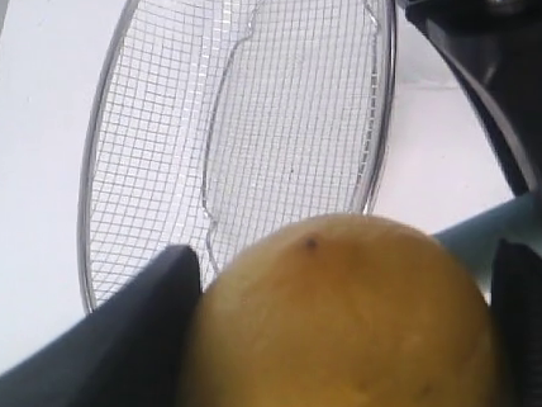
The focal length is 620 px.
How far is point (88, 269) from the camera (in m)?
0.367
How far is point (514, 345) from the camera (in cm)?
10.3
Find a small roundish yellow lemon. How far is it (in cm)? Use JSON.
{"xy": [342, 340], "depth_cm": 8.7}
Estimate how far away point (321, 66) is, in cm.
38.3
